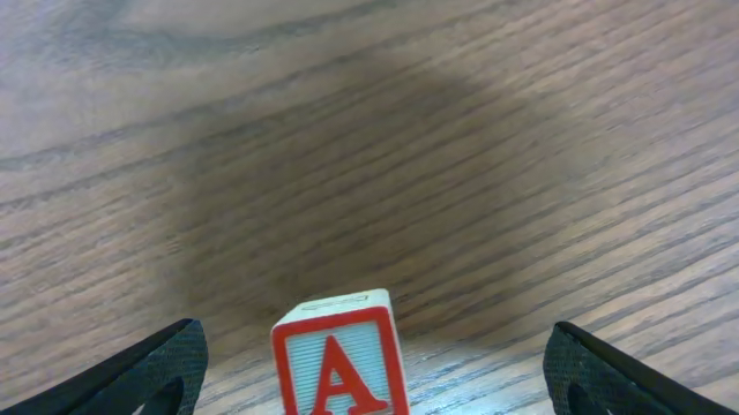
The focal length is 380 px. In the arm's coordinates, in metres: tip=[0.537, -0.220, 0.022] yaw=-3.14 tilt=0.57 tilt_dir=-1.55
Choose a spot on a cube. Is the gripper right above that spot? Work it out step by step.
Cube: pixel (341, 360)
Where the gripper would land: (368, 340)
Error right in the picture ≈ -0.006 m
Error up in the picture ≈ -0.004 m
Picture right, in the arm's axes = (cos(yaw), sin(yaw)) = (cos(-3.14), sin(-3.14)) = (-1.000, -0.002)
Picture up, in the arm's axes = (-sin(yaw), cos(yaw)) = (0.002, -1.000)
Move = error right × picture right + error up × picture up = -0.006 × (-1.000, -0.002) + (-0.004) × (0.002, -1.000) = (0.006, 0.004) m
Goal = tip + move = (0.537, -0.220) + (0.006, 0.004) = (0.543, -0.216) m
Distance to move = √(0.006² + 0.004²) = 0.007 m
Lined up (within 0.02 m)? 0.007 < 0.02, so yes
